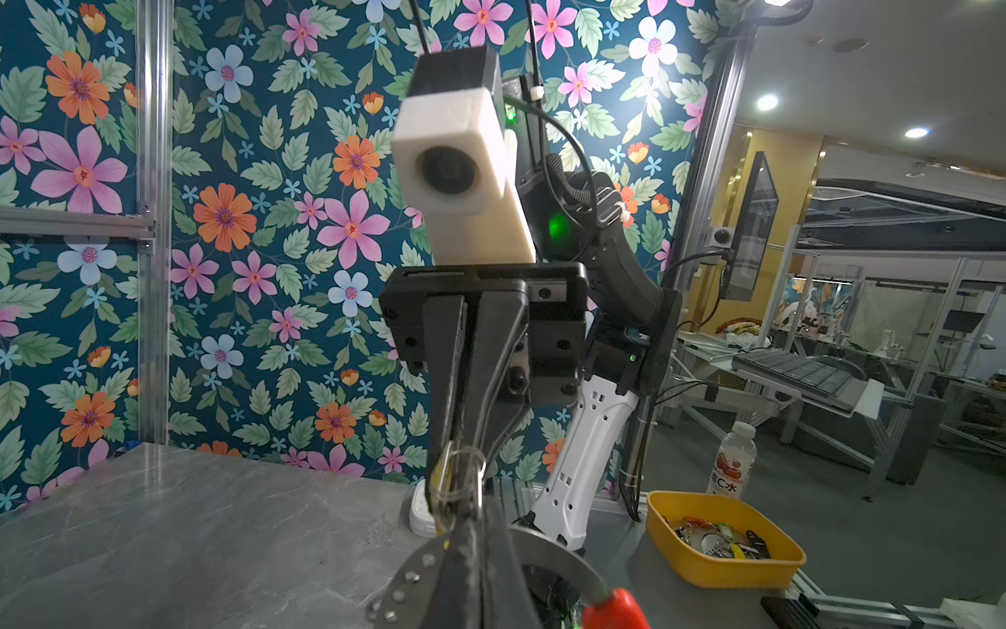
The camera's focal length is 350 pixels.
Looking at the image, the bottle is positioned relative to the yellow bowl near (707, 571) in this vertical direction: up.
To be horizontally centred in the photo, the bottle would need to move left.
